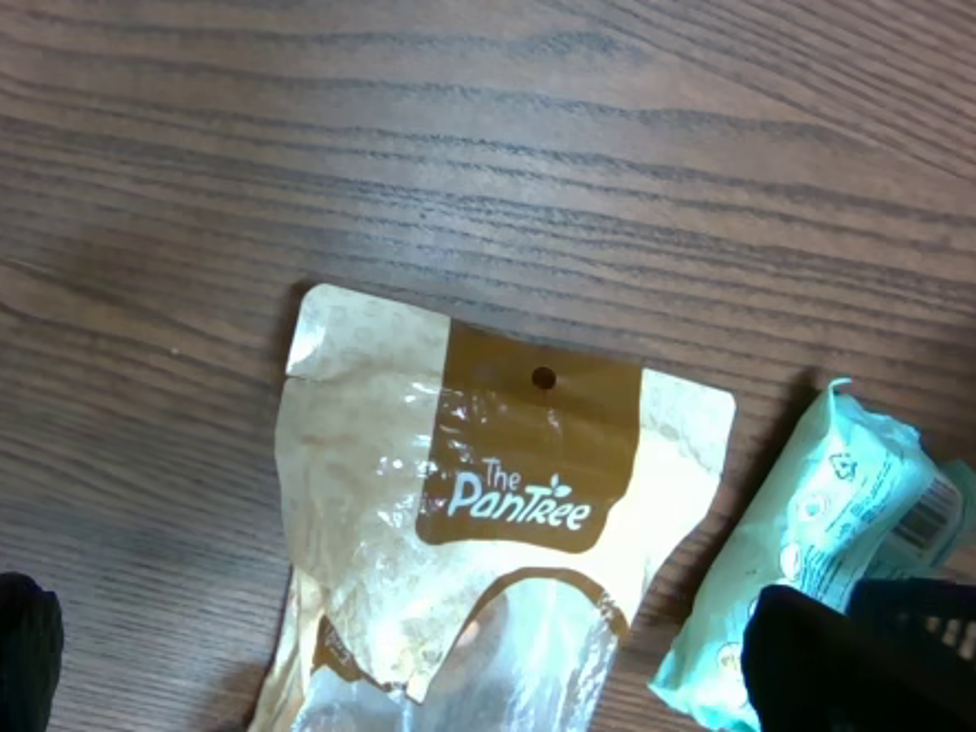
The approach depth from the fingertips to the tan pouch seen at <497, 462> is about 103 mm.
With the gripper as reference, the tan pouch seen at <497, 462> sits to the right.
In the gripper's forward direction, the gap from the tips to the teal packet seen at <864, 513> measures 119 mm.
In this image, the teal packet seen at <864, 513> sits on the gripper's right.
